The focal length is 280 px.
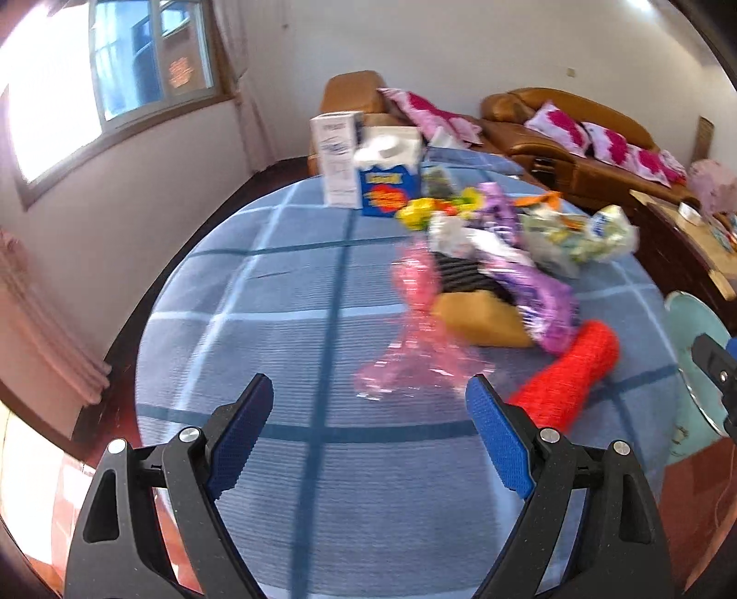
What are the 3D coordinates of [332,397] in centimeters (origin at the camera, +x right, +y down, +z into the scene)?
(-2.4, 6.1, 17.8)

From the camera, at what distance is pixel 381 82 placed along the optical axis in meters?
1.23

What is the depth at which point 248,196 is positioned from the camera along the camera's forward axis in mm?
1869

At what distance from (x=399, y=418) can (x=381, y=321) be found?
8.3cm

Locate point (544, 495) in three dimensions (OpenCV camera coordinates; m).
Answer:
(0.042, 0.046, 0.046)

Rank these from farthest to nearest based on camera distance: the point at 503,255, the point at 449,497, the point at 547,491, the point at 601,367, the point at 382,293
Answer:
the point at 382,293, the point at 503,255, the point at 601,367, the point at 449,497, the point at 547,491

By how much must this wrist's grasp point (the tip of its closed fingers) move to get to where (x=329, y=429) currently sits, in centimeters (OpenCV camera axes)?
(-2.4, 4.2, 3.1)

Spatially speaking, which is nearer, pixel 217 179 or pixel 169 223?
pixel 169 223

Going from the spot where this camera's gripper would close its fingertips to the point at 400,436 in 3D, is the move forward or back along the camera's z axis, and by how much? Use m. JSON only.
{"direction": "forward", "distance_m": 0.024}

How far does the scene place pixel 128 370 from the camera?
868mm

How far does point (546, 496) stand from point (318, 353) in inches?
7.03

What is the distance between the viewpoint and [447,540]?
0.10 meters

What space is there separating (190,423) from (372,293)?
0.18 meters

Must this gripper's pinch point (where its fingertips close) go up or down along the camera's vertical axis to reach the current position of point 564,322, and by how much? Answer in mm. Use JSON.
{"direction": "up", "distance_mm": 21}

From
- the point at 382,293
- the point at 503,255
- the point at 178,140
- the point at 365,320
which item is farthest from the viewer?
the point at 178,140

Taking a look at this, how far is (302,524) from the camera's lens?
0.372 feet

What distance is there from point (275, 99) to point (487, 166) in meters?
2.03

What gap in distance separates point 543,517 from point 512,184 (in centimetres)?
46.6

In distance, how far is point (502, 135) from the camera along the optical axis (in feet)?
4.98

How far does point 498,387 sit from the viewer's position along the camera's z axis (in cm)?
17.0

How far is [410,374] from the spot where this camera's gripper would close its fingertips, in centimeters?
3.3

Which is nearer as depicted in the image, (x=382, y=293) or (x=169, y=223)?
(x=382, y=293)

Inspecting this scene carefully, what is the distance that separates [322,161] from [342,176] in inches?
1.35

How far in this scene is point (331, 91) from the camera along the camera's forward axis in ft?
3.71

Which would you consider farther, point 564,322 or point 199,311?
point 199,311

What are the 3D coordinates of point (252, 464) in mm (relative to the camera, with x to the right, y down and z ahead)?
(-69, 96, 140)

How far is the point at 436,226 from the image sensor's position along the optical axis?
245mm
